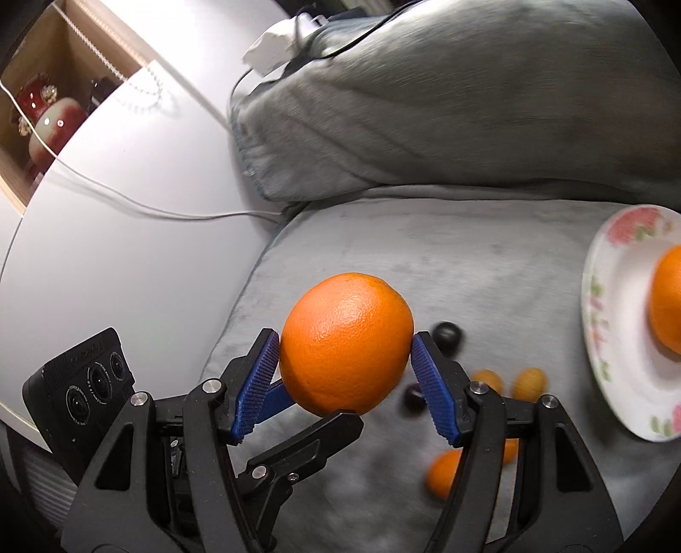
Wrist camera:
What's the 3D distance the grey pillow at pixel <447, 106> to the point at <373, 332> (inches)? Looks like 7.6 in.
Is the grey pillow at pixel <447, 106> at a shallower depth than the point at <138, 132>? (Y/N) Y.
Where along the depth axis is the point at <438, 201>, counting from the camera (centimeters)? Roughly 28.1 cm.
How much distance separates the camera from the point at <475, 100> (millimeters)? Its depth is about 156 mm.
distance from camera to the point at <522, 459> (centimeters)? It's 5.1 cm away.
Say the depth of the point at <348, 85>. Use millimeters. About 205 mm from the camera.
